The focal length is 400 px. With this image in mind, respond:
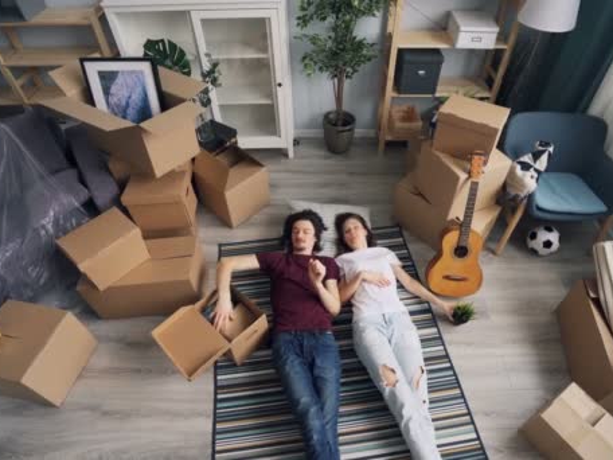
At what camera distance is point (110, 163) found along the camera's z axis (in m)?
2.15

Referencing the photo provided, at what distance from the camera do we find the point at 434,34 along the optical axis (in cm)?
243

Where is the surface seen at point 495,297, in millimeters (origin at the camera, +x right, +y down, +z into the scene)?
(993, 356, 2047)

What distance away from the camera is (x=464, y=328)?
76.0 inches

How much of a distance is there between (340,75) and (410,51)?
448mm

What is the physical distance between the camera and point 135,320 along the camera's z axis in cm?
201

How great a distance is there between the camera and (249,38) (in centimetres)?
255

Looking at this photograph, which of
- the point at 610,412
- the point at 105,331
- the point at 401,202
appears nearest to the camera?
the point at 610,412

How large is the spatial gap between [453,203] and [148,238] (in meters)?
1.62

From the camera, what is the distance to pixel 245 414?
1.68m

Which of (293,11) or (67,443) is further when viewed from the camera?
(293,11)

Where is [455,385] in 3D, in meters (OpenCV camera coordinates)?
(0.66, 0.69, 1.74)

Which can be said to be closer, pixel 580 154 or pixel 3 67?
pixel 580 154

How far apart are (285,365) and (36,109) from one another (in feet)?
6.06

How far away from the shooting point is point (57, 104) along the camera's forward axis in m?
1.75

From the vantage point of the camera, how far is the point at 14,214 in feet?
6.32

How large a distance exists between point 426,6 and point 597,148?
50.6 inches

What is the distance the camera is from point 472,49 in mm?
2507

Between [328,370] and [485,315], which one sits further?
[485,315]

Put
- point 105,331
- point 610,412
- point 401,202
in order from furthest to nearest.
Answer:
point 401,202 > point 105,331 > point 610,412

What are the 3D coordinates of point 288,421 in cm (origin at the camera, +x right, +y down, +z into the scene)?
(-7, 79, 165)

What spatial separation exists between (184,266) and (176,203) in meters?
0.35

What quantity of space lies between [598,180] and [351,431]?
5.81 ft
